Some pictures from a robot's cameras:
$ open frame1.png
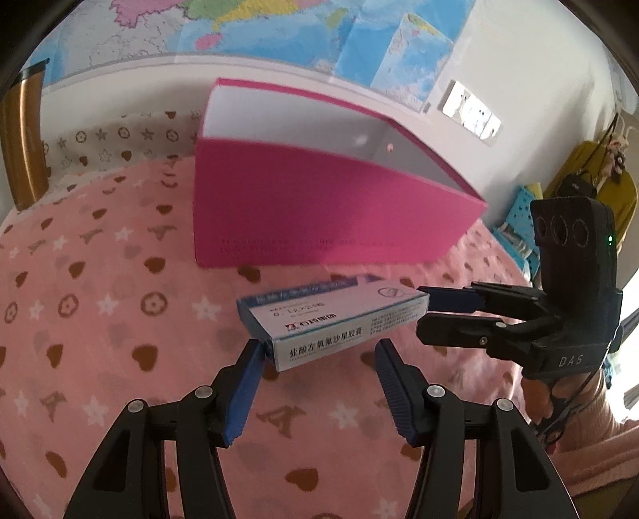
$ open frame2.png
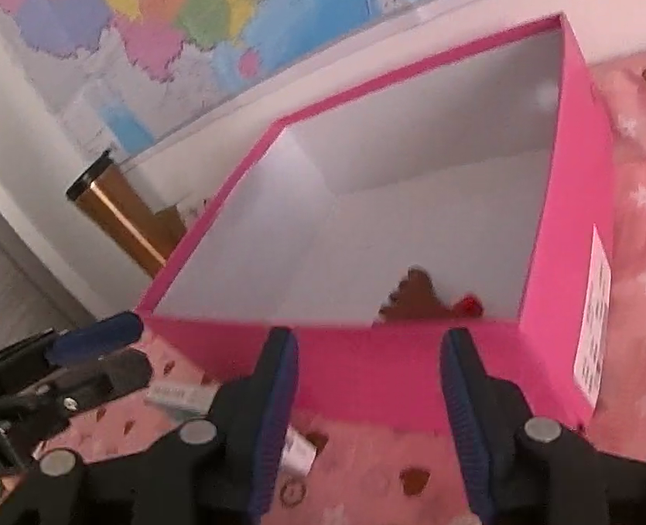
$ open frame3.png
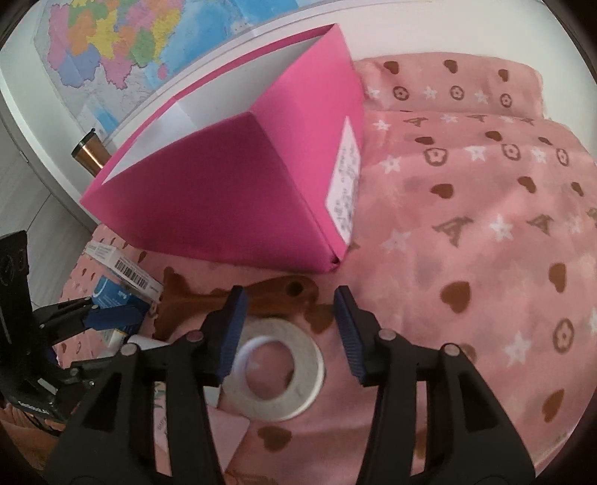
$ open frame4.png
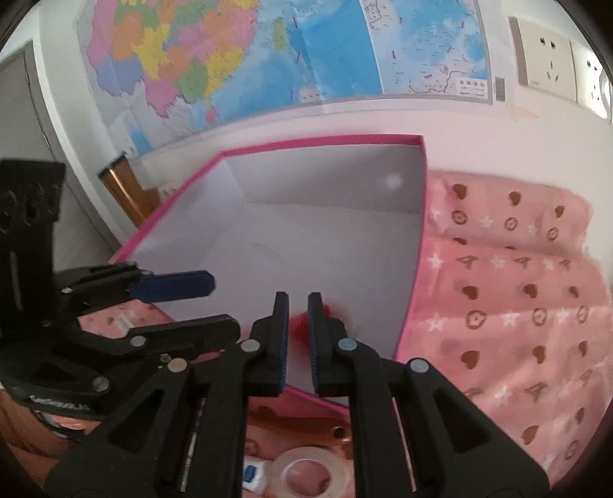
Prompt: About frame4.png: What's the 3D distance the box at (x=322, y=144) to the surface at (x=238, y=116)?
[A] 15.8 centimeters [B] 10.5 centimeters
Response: [A] 15.8 centimeters

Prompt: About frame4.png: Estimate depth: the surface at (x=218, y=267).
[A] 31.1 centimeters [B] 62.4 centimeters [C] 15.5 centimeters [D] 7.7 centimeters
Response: [A] 31.1 centimeters

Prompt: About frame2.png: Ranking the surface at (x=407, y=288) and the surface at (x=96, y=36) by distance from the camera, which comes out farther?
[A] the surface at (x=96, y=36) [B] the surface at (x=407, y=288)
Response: [A] the surface at (x=96, y=36)

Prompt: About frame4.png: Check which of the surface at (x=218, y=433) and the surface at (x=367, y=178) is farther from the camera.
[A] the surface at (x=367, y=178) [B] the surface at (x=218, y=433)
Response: [A] the surface at (x=367, y=178)

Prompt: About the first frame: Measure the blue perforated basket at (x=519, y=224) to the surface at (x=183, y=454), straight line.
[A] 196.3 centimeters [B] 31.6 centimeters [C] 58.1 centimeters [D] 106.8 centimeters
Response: [D] 106.8 centimeters

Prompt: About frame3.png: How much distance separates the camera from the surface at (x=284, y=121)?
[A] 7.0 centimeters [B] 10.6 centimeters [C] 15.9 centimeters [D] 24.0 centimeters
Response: [A] 7.0 centimeters

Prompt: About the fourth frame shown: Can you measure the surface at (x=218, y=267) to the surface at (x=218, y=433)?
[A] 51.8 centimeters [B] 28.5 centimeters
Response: [B] 28.5 centimeters

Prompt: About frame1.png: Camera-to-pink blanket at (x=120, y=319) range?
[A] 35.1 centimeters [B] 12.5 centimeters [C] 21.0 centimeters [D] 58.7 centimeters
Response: [B] 12.5 centimeters

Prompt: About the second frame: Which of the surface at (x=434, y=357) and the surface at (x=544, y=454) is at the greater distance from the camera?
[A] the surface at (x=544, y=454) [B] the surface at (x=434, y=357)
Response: [B] the surface at (x=434, y=357)

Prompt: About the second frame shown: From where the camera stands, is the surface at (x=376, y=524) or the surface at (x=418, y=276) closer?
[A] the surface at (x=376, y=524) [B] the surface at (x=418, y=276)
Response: [A] the surface at (x=376, y=524)

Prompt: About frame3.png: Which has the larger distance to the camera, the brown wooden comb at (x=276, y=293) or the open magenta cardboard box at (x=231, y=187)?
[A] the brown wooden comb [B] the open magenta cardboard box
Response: [A] the brown wooden comb

